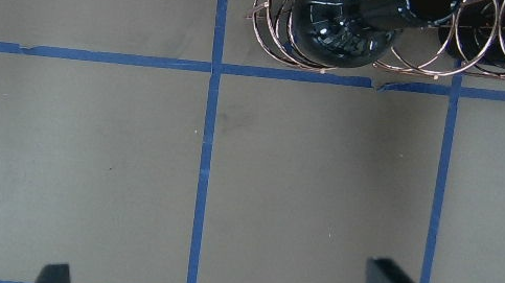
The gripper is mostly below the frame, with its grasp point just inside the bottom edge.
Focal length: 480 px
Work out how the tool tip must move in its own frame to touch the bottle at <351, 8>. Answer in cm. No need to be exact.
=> 9 centimeters right / 10 centimeters up / 13 centimeters forward.
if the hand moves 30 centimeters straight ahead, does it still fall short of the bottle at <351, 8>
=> No.
